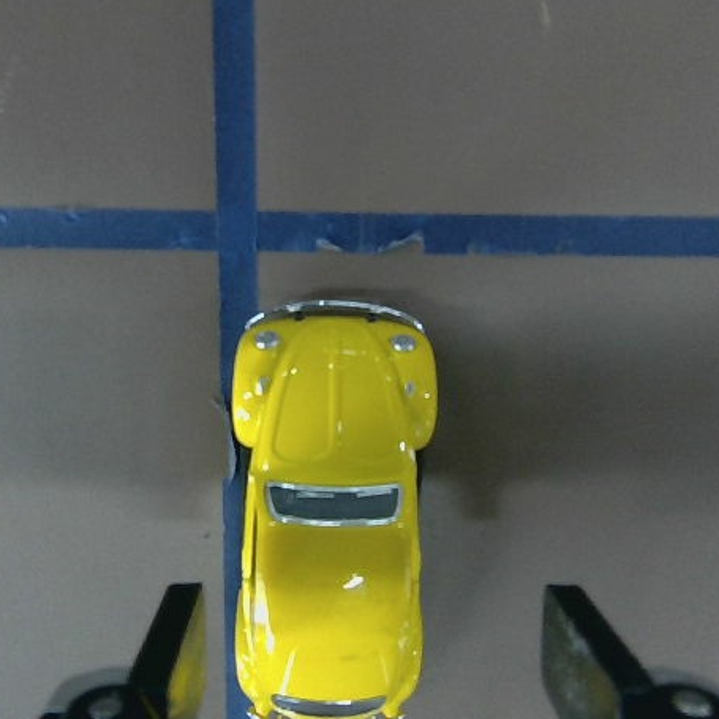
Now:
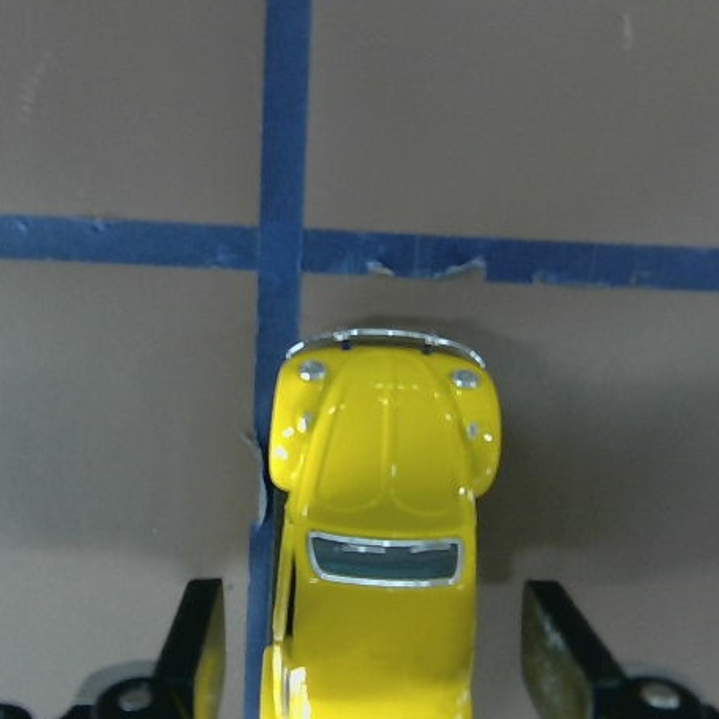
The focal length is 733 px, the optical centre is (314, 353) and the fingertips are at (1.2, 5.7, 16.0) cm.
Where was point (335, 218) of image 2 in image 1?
[286, 201]
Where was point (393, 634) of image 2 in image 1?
[343, 566]
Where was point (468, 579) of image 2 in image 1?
[409, 518]
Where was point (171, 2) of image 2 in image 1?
[126, 8]
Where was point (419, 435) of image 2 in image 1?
[362, 394]
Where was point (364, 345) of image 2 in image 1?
[314, 315]
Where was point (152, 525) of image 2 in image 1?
[134, 482]
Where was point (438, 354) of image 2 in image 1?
[380, 321]
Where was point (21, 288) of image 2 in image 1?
[5, 273]
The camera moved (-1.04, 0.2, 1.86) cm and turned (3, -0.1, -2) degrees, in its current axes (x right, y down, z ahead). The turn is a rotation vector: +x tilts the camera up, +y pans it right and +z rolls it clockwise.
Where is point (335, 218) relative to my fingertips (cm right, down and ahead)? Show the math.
In image 1: (286, 201)
Lens distortion: small
With the camera's turn undone = (286, 201) rotated by (-3, 0.1, 2) degrees = (292, 240)
Shift in x = 292 − 335 = -43 px
Pixels from centre = 292 − 314 = -22 px
Depth = (focal length × move right − pixels from centre × move ahead) ÷ shift = (733 × (-1.04) − (-22) × 1.86) ÷ (-43) = (-762.32 − (-40.92)) ÷ (-43) = -721.4 ÷ (-43) = 16.8 cm
Right of the camera = (x − centre x) × depth ÷ focal length = (335 − 314) × 16.8 ÷ 733 = 0.5 cm
Down from the camera = (y − centre y) × depth ÷ focal length = (218 − 353) × 16.8 ÷ 733 = -3.1 cm
From the fingertips = (right, down, depth) − fingertips = (0.5, -3.1, 16.8) − (1.2, 5.7, 16.0) = (-0.7, -8.8, 0.8) cm
Between the fingers? no
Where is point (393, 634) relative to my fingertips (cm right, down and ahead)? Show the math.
In image 1: (343, 566)
Lens distortion: small
With the camera's turn undone = (343, 566) rotated by (-3, 0.1, 2) degrees = (337, 609)
Shift in x = 337 − 393 = -56 px
Pixels from centre = 337 − 314 = 23 px
Depth = (focal length × move right − pixels from centre × move ahead) ÷ shift = (733 × (-1.04) − 23 × 1.86) ÷ (-56) = (-762.32 − 42.78) ÷ (-56) = -805.1 ÷ (-56) = 14.4 cm
Right of the camera = (x − centre x) × depth ÷ focal length = (393 − 314) × 14.4 ÷ 733 = 1.6 cm
Down from the camera = (y − centre y) × depth ÷ focal length = (634 − 353) × 14.4 ÷ 733 = 5.5 cm
From the fingertips = (right, down, depth) − fingertips = (1.6, 5.5, 14.4) − (1.2, 5.7, 16.0) = (0.4, -0.2, -1.6) cm
Between the fingers? yes
